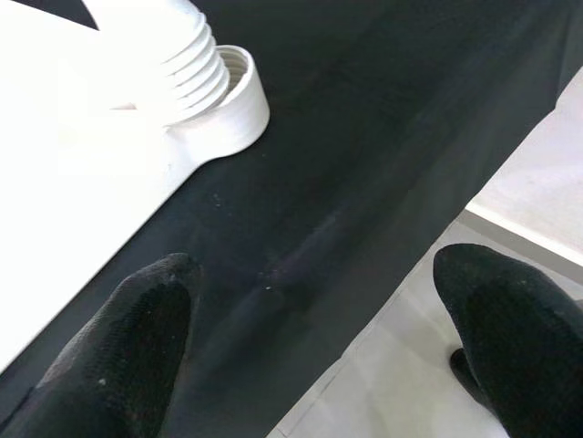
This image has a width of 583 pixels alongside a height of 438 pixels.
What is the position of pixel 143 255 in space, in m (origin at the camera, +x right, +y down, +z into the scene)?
(-0.091, 0.020, 0.227)

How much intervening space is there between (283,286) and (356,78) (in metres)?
0.15

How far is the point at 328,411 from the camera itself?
0.75 m

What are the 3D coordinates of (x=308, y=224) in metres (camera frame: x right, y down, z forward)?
(0.008, 0.002, 0.211)

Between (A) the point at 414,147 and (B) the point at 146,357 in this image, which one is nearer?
(B) the point at 146,357

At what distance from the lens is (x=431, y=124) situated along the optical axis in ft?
0.75

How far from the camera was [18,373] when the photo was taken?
0.21 meters

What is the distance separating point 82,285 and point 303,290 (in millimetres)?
131

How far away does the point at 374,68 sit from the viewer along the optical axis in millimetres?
255

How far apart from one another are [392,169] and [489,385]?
158 millimetres

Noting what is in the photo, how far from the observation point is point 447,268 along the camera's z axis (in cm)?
9.2

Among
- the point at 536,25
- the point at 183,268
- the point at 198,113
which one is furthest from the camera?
the point at 536,25

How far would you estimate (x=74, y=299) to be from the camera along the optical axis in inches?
8.72

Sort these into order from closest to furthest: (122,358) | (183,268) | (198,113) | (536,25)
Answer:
(122,358), (183,268), (198,113), (536,25)

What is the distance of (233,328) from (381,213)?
0.352ft

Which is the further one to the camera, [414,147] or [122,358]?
[414,147]

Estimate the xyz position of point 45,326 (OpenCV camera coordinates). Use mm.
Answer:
(-143, 60, 215)

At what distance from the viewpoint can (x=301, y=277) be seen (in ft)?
0.68

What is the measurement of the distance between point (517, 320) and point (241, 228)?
167mm

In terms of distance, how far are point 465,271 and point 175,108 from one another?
0.16 m

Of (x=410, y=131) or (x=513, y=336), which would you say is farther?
(x=410, y=131)

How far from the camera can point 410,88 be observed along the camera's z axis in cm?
24.2

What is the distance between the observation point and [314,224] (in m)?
0.21
